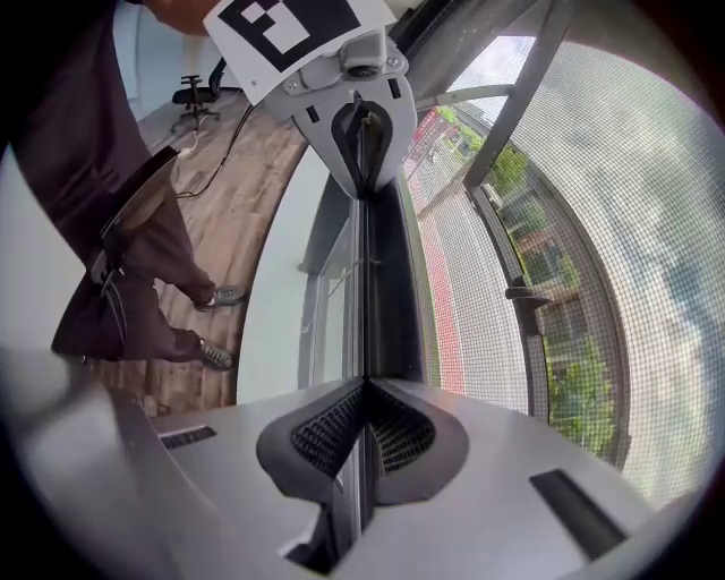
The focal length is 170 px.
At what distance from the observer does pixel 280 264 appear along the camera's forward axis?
96.8 centimetres

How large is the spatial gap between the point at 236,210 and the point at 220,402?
49.82 inches

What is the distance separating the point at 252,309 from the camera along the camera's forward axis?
819mm

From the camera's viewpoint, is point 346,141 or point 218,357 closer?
point 346,141

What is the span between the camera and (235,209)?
3.350 feet

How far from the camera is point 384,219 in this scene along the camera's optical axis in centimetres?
14.8

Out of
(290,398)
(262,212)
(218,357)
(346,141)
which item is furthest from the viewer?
(262,212)

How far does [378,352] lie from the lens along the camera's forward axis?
0.118 metres

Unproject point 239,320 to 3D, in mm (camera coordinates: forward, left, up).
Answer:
(831, 703, -152)

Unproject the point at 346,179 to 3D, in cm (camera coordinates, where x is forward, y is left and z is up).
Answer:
(14.3, 1.7, 10.7)

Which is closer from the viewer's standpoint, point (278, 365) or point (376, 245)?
point (376, 245)

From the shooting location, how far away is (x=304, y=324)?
0.925 meters

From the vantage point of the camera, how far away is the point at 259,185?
1.175 metres

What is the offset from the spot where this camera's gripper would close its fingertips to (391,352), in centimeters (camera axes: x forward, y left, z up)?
(0.9, -2.6, 1.1)

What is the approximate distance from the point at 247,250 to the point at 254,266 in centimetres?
13.1

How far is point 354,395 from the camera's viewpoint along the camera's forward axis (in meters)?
0.090

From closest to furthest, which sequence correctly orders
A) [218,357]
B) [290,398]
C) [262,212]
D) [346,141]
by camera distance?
[290,398]
[346,141]
[218,357]
[262,212]

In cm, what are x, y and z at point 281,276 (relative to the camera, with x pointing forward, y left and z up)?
(95.0, 49.1, 9.4)

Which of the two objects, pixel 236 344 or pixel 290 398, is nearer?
pixel 290 398

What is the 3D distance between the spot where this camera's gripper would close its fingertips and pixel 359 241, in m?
0.105

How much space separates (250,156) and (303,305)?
163.3 cm

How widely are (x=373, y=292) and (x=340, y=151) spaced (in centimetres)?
12.0

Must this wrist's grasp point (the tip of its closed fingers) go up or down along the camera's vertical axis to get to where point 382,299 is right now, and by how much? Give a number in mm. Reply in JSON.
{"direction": "up", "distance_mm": 48}

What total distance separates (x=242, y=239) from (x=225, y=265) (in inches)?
8.55

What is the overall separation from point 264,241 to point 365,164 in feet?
3.746

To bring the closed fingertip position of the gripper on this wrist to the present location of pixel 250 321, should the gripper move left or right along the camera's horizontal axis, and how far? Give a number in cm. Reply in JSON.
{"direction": "left", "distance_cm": 59.4}

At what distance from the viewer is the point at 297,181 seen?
4.116 ft
